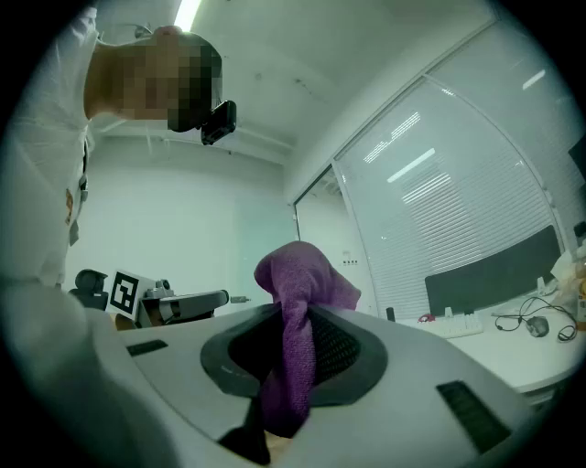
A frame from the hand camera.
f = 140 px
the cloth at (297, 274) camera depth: 0.4 feet
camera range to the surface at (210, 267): 4.6 feet
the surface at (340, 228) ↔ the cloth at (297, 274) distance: 9.6 feet
